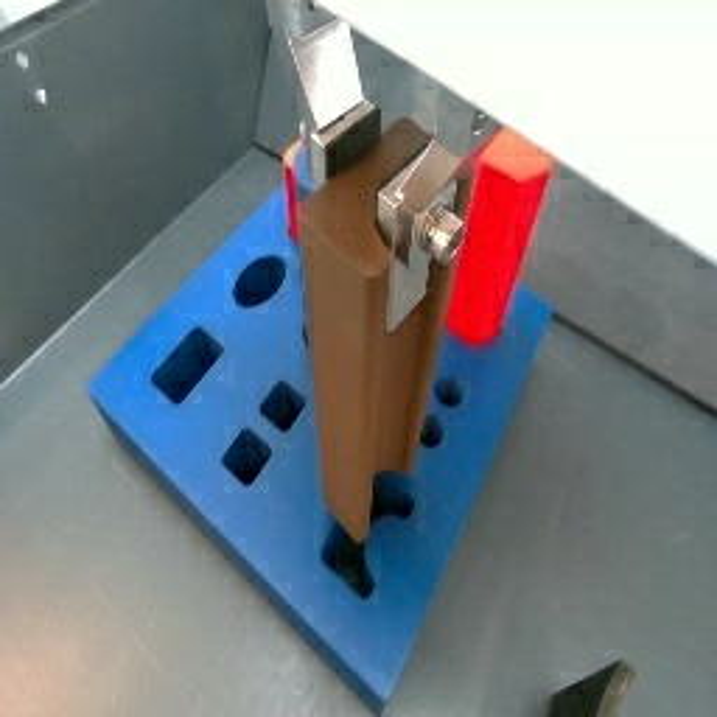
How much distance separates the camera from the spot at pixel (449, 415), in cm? 27.2cm
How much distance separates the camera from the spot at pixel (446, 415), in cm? 27.2cm
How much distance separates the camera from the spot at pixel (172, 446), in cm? 25.8cm
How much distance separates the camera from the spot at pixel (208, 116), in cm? 43.3cm
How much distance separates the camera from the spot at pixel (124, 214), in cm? 38.8cm
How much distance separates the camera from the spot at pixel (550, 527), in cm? 29.1cm
